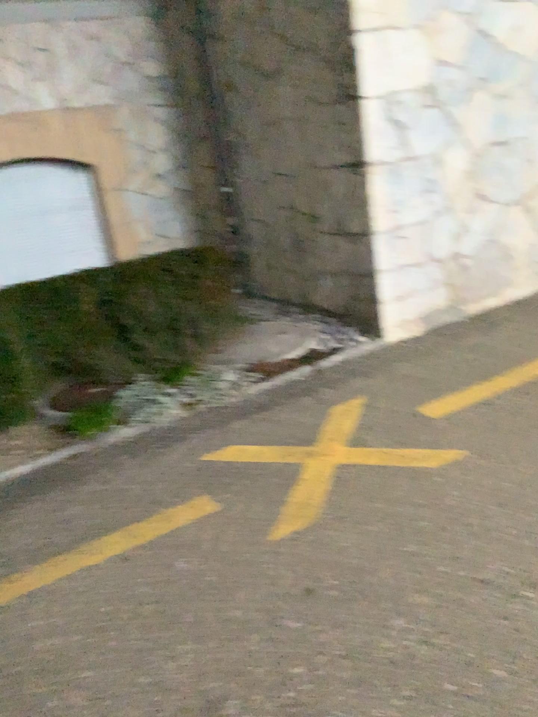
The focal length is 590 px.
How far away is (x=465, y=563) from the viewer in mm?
2041

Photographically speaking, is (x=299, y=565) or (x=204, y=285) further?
(x=204, y=285)

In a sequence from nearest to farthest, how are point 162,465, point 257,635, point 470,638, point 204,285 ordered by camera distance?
1. point 470,638
2. point 257,635
3. point 162,465
4. point 204,285

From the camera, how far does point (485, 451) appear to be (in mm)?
2707

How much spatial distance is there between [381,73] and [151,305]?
2186mm

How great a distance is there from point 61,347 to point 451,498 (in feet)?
8.64

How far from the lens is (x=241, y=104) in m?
4.52

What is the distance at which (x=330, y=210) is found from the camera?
4023 mm

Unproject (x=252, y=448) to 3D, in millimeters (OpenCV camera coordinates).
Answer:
(-73, 457, 2783)

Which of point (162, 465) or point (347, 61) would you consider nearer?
point (162, 465)

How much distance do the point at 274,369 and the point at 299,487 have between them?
1.52m

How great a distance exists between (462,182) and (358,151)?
75 cm

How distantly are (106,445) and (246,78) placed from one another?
9.29 ft

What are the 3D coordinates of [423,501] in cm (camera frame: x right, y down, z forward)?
(62, 60, 238)

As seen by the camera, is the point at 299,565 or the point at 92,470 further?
the point at 92,470

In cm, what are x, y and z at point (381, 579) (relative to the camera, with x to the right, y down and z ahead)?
(39, 78, 202)

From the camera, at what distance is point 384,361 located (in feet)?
12.3

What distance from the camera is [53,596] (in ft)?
7.21

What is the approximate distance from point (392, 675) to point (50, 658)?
109cm

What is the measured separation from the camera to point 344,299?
4.28 m

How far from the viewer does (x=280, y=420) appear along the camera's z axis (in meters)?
3.27

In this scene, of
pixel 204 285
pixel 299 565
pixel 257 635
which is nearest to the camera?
pixel 257 635

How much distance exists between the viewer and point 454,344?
3.93 metres
